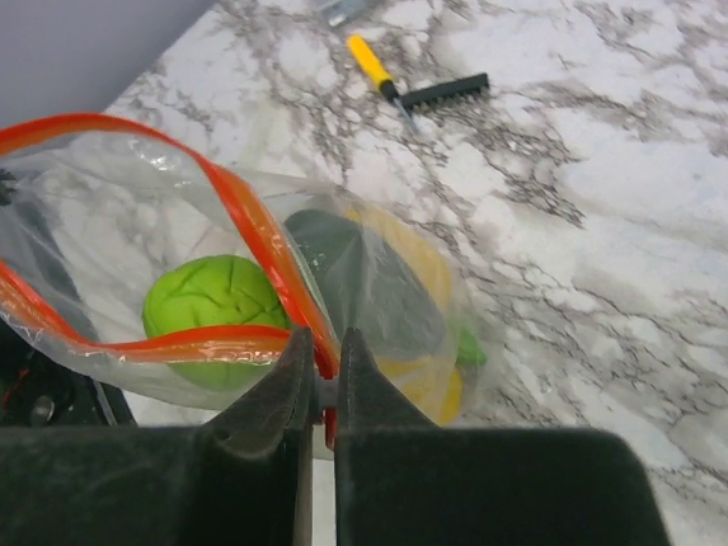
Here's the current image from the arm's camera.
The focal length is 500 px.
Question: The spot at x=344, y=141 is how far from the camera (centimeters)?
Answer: 47.2 cm

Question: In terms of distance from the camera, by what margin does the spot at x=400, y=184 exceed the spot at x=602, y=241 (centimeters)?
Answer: 7.9 cm

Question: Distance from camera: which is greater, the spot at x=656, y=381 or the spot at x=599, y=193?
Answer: The spot at x=599, y=193

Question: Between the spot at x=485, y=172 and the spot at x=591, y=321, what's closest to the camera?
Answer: The spot at x=591, y=321

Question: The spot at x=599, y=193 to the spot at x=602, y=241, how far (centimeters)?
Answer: 3.9 cm

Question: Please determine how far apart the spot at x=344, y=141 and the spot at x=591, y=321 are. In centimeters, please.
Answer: 26.9 cm

